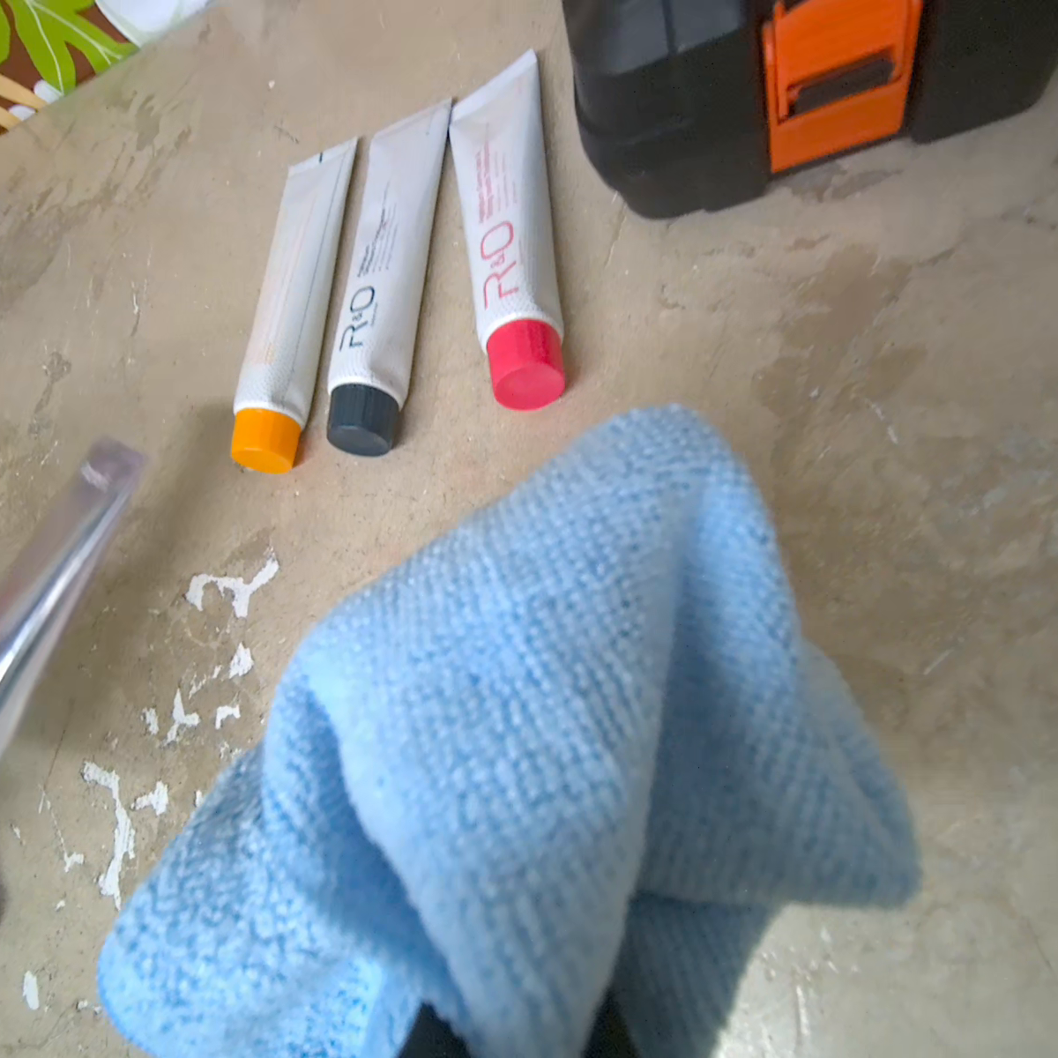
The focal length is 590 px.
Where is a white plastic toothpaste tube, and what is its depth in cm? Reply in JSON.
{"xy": [499, 170], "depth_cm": 24.3}
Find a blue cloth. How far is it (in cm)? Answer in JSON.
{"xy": [481, 689], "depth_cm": 6.6}
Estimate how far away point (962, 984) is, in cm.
14.9
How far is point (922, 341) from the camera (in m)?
0.183
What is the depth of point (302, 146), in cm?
33.9
